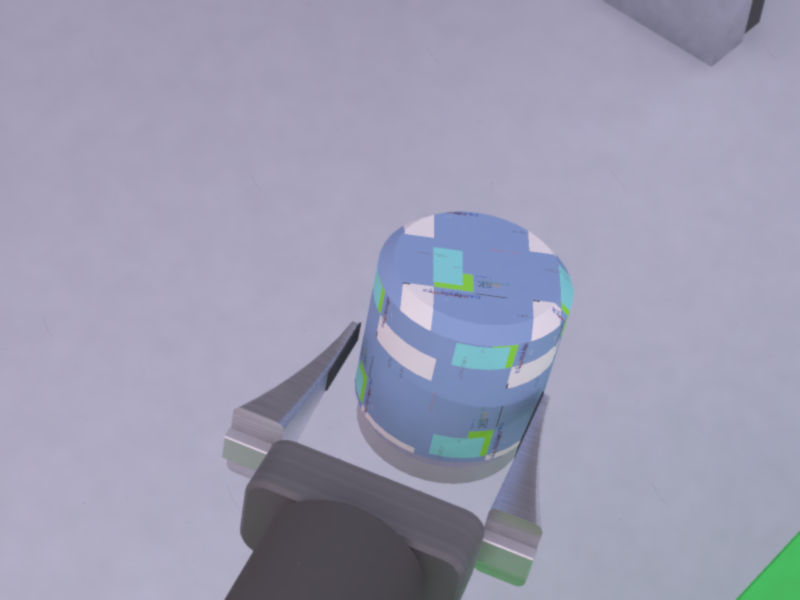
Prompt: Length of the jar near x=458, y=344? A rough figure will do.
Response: 5 inches

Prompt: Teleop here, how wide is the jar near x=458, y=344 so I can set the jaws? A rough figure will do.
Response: 3 inches

